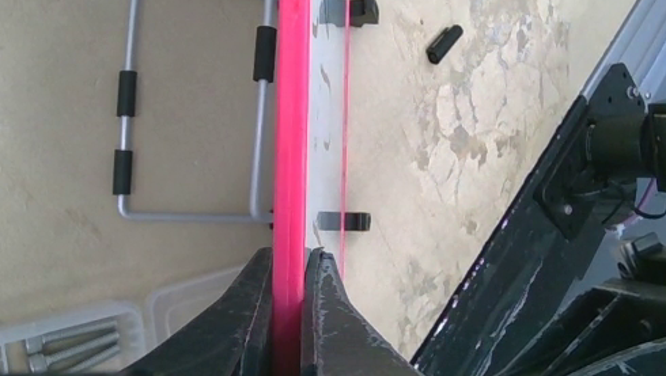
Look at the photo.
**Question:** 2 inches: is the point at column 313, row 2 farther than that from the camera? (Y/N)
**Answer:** Y.

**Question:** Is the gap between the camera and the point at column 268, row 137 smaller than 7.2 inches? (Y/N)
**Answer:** N.

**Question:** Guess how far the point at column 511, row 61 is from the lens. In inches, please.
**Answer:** 21.1 inches.

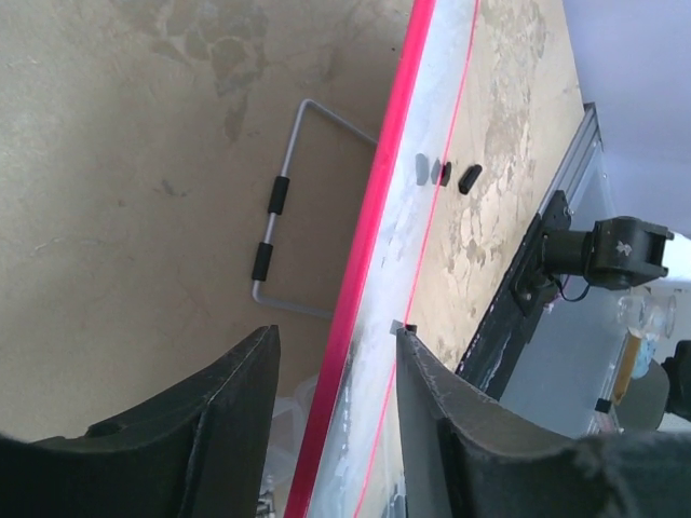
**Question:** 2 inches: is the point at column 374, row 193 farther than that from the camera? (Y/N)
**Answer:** Y.

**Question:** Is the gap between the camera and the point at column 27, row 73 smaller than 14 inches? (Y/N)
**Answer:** Y.

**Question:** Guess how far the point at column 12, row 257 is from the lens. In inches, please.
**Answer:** 8.9 inches.

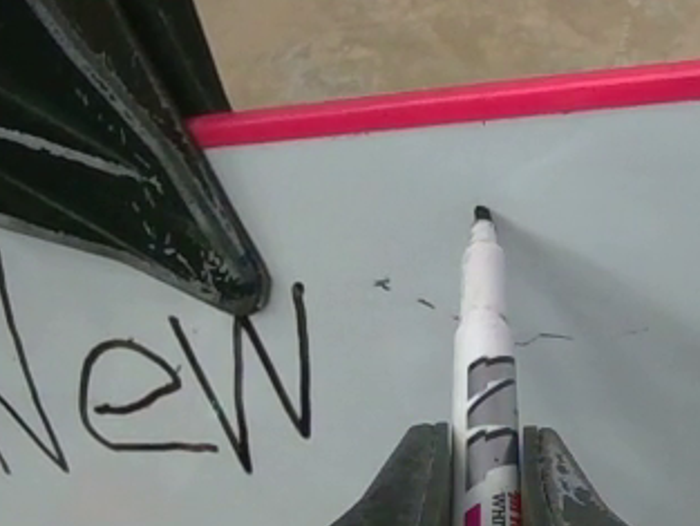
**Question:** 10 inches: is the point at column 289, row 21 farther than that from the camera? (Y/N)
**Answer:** Y.

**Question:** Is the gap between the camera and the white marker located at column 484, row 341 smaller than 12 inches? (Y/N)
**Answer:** Y.

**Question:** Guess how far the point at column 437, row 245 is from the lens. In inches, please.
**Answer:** 7.3 inches.

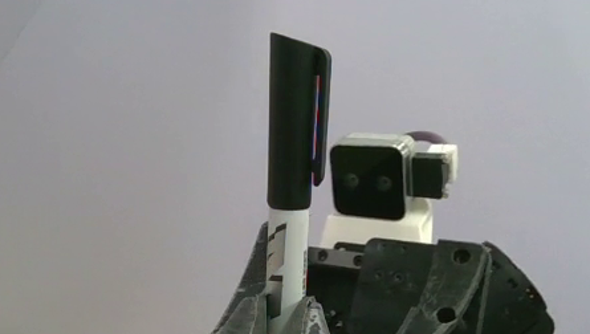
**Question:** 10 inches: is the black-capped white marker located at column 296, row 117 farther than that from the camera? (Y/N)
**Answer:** N.

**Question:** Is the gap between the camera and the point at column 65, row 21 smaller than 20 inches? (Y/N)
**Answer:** N.

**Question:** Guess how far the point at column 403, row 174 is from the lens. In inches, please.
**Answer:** 11.3 inches.

